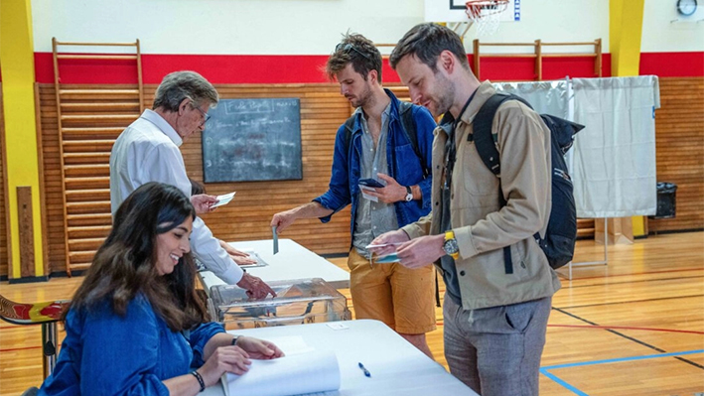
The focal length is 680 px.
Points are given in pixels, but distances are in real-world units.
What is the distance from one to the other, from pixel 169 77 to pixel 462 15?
5709 millimetres

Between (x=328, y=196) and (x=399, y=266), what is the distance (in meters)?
0.54

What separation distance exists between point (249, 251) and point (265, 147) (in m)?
3.90

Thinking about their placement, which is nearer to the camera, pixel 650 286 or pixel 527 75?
pixel 650 286

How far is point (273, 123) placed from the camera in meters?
7.95

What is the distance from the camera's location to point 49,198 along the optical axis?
7480mm

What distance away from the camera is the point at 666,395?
3.50 m

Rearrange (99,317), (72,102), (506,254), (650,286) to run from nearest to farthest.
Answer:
(99,317) → (506,254) → (650,286) → (72,102)

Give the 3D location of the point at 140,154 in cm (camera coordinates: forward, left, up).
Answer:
(254, 79, 16)

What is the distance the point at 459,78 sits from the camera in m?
1.86

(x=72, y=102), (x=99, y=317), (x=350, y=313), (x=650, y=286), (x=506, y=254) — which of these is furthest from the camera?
(x=72, y=102)

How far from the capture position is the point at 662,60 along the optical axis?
908 cm

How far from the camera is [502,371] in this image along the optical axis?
1.74m

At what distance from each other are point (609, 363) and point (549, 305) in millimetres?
2587

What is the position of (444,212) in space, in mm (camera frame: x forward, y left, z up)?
(1945, -265, -43)

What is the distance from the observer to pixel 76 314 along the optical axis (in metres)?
1.52

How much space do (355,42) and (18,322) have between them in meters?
1.69

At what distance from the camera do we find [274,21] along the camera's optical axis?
7953 millimetres

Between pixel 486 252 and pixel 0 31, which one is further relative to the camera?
pixel 0 31

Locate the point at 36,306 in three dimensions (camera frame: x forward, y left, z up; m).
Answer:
(2.58, 1.20, -0.41)

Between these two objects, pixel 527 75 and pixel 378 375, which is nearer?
pixel 378 375

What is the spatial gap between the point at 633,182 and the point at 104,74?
5.83 meters

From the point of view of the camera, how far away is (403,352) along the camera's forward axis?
1913 mm
